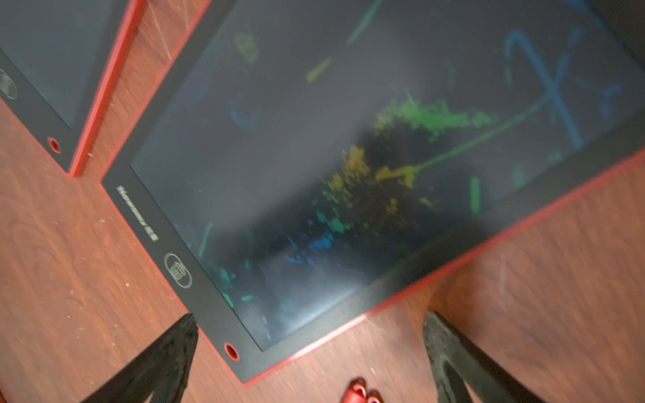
(1) How far are the tips of the gripper jaws from the tablet at x=346, y=140? No need to be exact. Tell me briefly.
Solution: Around 3 inches, I'd say.
